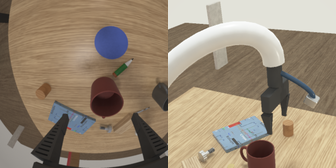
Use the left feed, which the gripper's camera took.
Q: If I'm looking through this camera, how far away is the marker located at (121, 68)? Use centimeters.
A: About 24.7 cm.
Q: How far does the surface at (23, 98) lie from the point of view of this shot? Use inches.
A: About 14.6 in.
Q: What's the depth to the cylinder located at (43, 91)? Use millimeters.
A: About 274 mm.
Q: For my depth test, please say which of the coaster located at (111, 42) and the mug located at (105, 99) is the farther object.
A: The mug.
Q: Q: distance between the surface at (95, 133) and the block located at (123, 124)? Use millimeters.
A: About 176 mm.
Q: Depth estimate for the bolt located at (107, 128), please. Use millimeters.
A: About 364 mm.
